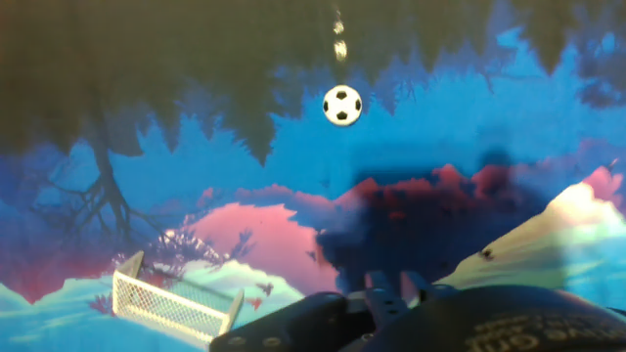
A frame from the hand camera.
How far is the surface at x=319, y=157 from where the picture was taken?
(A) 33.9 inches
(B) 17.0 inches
B
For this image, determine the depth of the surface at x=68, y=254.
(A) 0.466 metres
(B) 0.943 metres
A
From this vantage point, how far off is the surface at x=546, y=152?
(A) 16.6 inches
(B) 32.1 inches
A
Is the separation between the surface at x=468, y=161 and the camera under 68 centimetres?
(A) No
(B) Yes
B
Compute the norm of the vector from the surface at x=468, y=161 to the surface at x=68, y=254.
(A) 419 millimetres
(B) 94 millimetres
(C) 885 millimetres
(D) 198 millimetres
A
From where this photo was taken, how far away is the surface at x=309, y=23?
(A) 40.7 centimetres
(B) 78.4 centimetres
A
